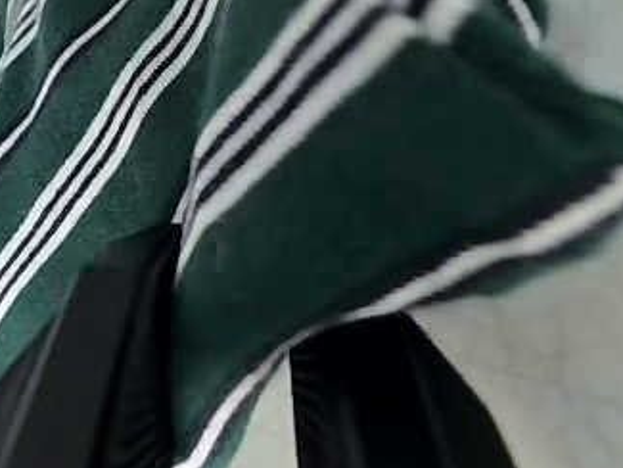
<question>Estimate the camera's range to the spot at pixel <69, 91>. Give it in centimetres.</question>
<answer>About 12.7 centimetres.</answer>
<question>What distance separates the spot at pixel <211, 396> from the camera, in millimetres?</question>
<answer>About 72 millimetres.</answer>
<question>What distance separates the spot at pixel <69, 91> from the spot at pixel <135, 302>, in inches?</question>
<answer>About 3.3 inches.</answer>
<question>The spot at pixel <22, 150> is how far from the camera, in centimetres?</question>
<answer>About 13.1 centimetres.</answer>
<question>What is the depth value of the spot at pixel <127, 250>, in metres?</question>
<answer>About 0.072 metres.</answer>
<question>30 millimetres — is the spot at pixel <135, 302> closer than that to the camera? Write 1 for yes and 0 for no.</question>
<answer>0</answer>
